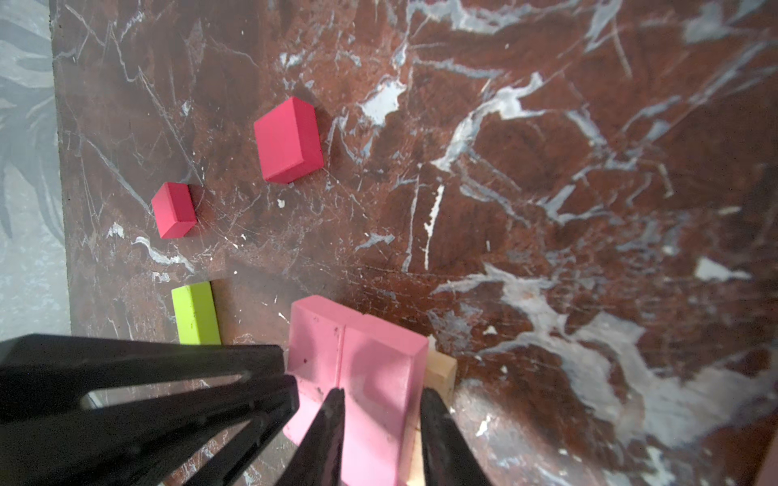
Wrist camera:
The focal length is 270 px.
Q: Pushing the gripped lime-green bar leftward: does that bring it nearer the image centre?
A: no
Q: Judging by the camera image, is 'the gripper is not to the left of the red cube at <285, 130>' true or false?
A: true
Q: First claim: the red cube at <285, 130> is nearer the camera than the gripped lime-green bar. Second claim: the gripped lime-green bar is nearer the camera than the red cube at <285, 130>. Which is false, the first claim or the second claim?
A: the second claim
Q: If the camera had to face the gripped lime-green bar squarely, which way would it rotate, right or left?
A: left
